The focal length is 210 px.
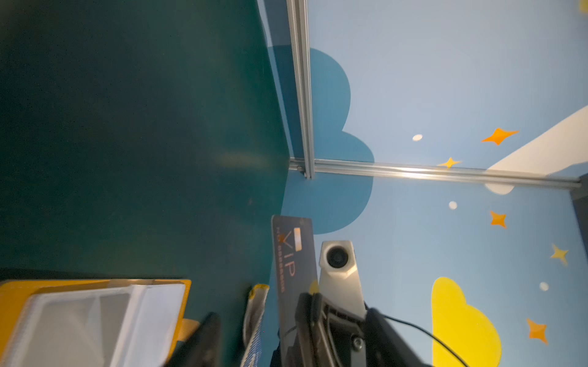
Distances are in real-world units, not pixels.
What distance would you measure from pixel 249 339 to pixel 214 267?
226mm

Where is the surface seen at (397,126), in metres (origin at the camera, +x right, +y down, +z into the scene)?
(0.308, -0.206, 0.588)

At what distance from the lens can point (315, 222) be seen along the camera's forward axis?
75.8cm

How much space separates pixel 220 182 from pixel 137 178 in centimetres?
13.2

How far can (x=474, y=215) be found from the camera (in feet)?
2.269

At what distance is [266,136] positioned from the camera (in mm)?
484

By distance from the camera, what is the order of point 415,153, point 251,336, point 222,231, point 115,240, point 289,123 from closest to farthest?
point 115,240, point 222,231, point 251,336, point 289,123, point 415,153

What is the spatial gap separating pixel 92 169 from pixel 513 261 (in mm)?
981

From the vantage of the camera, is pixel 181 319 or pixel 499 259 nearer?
pixel 181 319

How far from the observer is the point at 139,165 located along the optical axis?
0.558 feet

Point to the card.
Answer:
(291, 254)

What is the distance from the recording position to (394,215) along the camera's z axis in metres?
0.727

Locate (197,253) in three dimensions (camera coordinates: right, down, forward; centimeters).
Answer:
(-11.7, 5.9, 26.4)

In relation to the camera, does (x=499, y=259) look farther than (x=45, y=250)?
Yes

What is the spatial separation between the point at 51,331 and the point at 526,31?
675 mm

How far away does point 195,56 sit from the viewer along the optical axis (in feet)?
0.726

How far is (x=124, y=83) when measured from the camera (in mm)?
152

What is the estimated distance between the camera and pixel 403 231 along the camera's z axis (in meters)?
0.706
